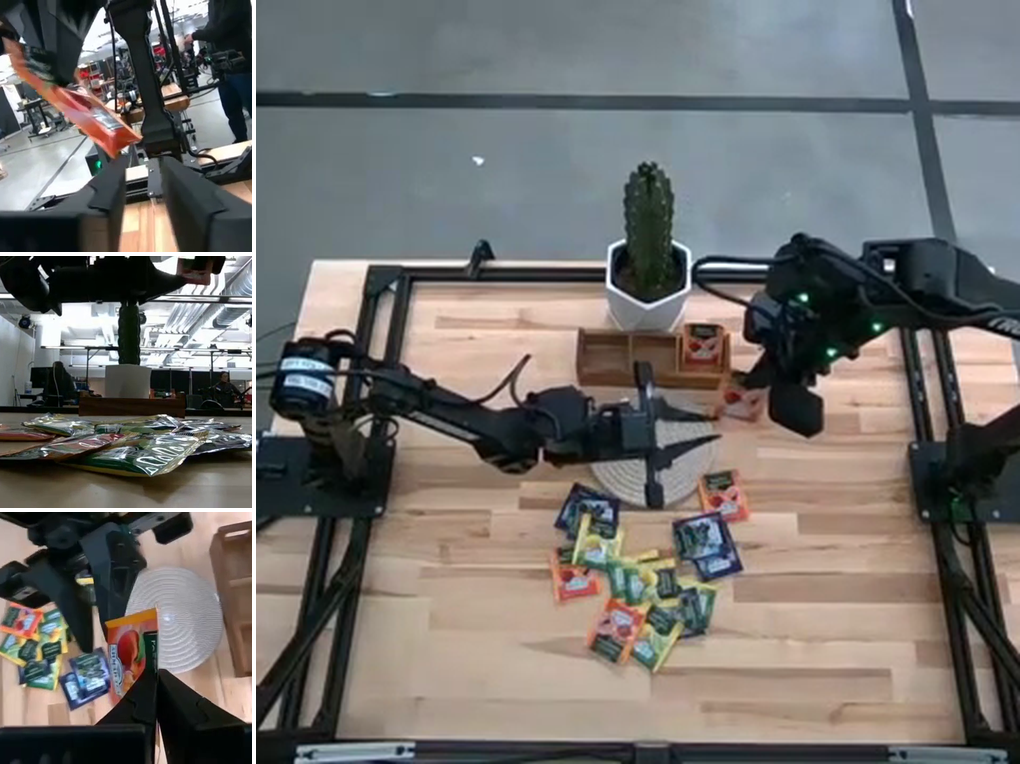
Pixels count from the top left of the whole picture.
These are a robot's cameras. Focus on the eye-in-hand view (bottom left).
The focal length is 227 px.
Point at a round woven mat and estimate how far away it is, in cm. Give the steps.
Pixel: (178, 617)
Endpoints: (148, 569), (207, 658)
Apparent size = √((207 − 148)² + (658 − 569)²) = 107 px
Actual size ≈ 19.7 cm
Distance from the camera = focal length × actual size ÷ apparent size = 227 × 19.7 ÷ 107 = 41.8 cm
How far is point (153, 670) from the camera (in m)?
0.101
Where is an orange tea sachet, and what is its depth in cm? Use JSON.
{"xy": [132, 652], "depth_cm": 11.8}
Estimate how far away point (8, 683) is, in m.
0.421
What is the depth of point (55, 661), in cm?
41.4
